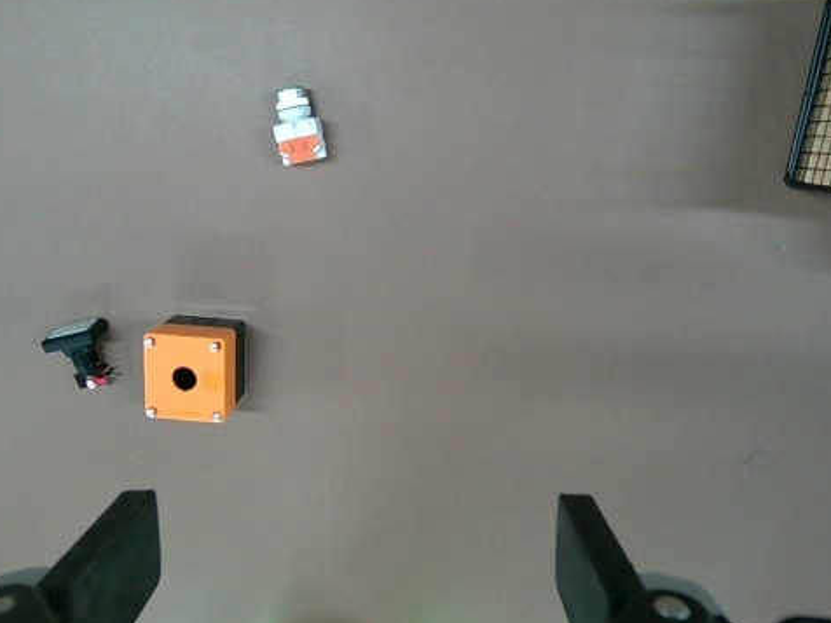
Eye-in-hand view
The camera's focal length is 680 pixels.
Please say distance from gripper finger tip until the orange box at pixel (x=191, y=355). It measures 447 mm.
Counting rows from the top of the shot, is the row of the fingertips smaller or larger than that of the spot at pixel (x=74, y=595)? The row number is smaller for the fingertips.
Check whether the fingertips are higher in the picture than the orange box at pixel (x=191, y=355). No.
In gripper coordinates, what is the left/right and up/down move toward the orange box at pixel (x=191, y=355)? The gripper should go 169 mm to the left and 41 mm down.
